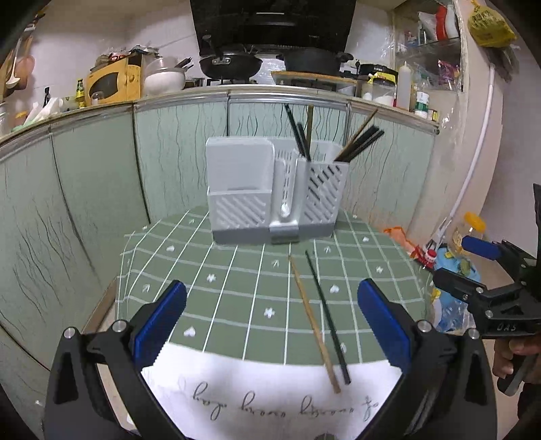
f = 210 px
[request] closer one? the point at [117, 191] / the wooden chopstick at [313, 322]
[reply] the wooden chopstick at [313, 322]
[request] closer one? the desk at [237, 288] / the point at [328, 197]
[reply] the desk at [237, 288]
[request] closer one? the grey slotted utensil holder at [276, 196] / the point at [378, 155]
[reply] the grey slotted utensil holder at [276, 196]
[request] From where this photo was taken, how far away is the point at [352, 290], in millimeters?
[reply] 302 mm
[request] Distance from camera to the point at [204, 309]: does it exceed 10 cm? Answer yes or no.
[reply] yes
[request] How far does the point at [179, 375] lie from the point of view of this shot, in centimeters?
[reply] 17.4 cm
